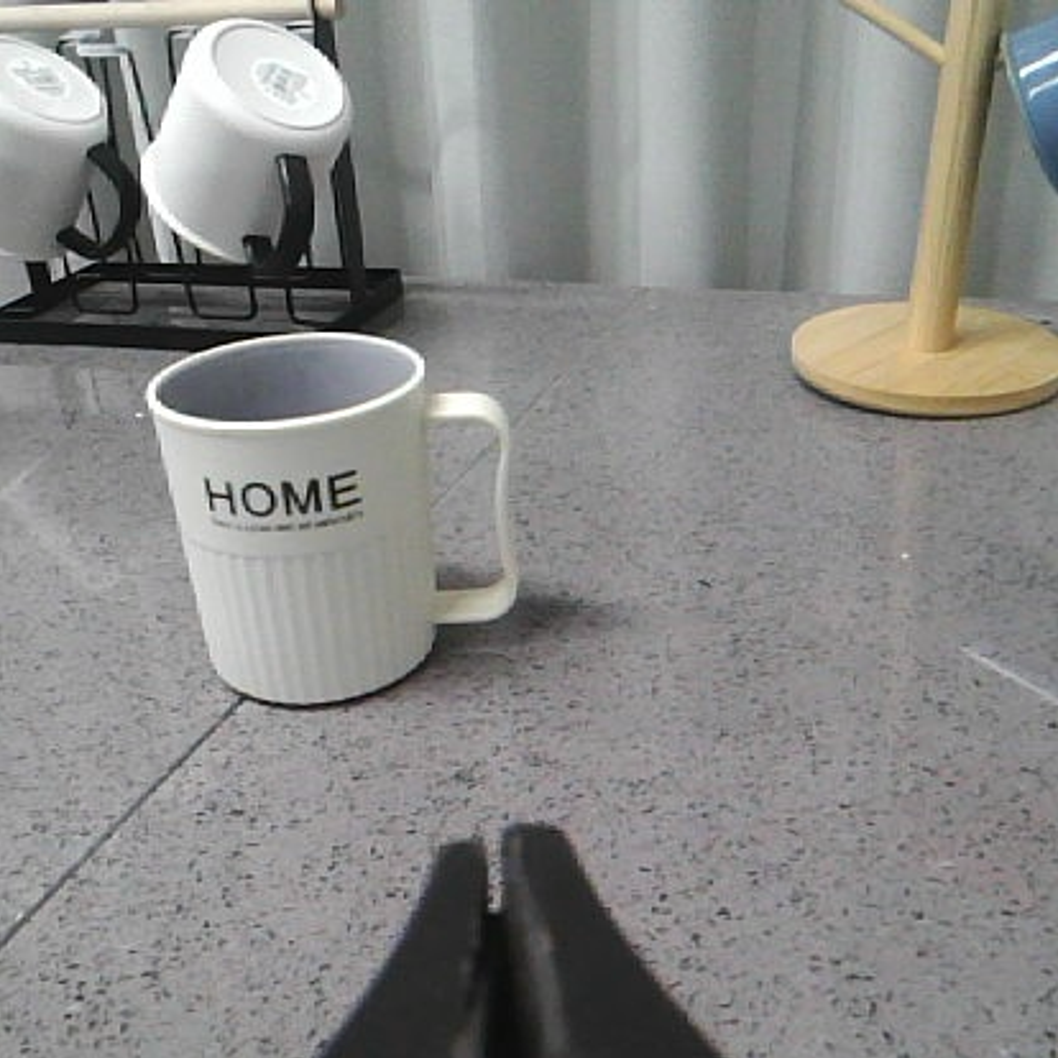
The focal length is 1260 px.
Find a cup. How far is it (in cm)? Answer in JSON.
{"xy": [292, 435], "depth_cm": 34.6}
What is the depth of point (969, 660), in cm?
39.6
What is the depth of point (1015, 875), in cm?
31.3
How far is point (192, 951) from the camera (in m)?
0.308
